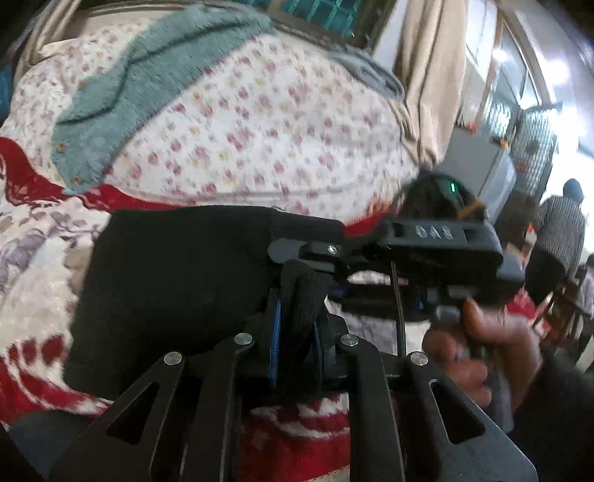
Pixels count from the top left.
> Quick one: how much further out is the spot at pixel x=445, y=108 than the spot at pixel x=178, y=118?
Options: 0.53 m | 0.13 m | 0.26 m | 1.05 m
0.26 m
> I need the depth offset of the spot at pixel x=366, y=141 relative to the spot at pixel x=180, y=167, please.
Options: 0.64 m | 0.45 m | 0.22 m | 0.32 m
0.22 m
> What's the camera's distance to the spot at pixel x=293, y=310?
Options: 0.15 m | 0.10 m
0.10 m
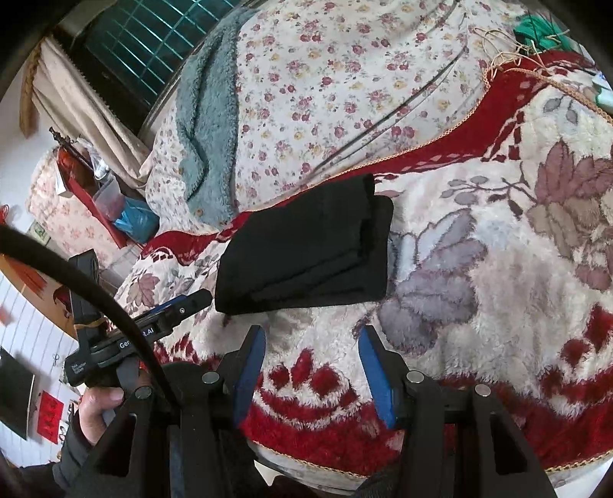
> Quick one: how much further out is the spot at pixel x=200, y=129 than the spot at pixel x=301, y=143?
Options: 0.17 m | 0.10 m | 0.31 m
0.10 m
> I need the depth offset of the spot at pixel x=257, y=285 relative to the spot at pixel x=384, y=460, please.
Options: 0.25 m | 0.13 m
0.13 m
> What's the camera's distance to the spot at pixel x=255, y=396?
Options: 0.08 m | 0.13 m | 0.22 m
0.22 m
